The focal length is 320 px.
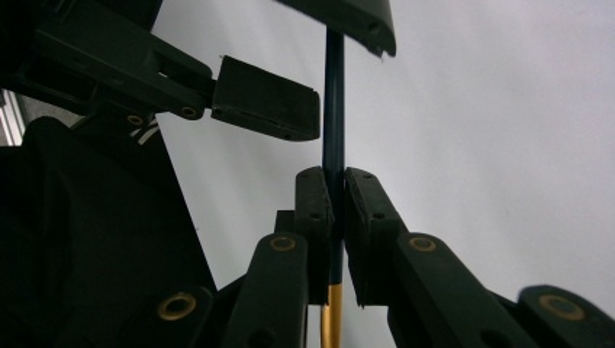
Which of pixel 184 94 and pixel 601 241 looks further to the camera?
pixel 601 241

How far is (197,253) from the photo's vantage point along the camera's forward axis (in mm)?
251

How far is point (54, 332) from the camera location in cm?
24.1

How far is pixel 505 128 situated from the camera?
7.53 inches

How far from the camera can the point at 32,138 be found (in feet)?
0.89

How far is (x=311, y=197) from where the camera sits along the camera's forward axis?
8.3 centimetres

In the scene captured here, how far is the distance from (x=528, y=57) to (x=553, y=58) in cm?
1.3

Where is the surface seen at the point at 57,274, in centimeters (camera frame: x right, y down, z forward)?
(-19.4, 7.8, 24.3)

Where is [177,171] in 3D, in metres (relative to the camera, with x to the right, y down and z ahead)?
(-0.095, -0.002, 0.231)

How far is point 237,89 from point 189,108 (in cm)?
1.8

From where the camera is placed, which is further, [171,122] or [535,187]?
[171,122]

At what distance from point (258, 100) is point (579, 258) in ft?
0.67

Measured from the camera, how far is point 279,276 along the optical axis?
60 mm

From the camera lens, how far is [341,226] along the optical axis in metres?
0.10

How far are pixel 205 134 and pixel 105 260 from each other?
5.07 inches

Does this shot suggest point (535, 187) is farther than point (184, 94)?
Yes

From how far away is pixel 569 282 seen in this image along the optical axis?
18.3 cm

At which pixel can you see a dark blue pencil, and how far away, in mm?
(334, 109), 87 mm
